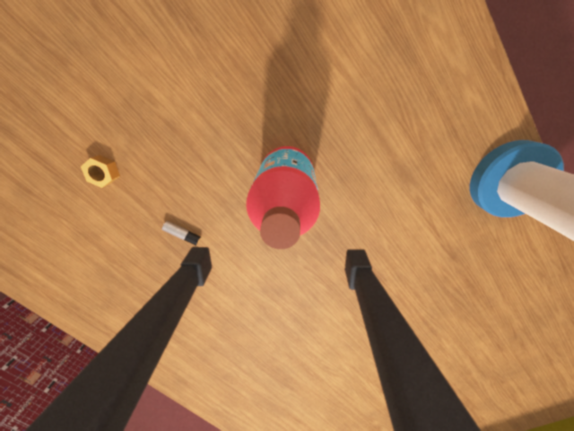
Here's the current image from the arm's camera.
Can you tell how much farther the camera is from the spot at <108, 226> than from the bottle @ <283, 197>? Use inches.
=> 6.4
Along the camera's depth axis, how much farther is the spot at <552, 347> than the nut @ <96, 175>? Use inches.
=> 4.5
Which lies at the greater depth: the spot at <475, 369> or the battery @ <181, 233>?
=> spot at <475, 369>
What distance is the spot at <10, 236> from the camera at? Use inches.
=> 15.0
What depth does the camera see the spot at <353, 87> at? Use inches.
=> 11.1
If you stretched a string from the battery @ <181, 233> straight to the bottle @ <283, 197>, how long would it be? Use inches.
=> 8.2
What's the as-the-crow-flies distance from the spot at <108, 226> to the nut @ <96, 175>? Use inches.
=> 3.1
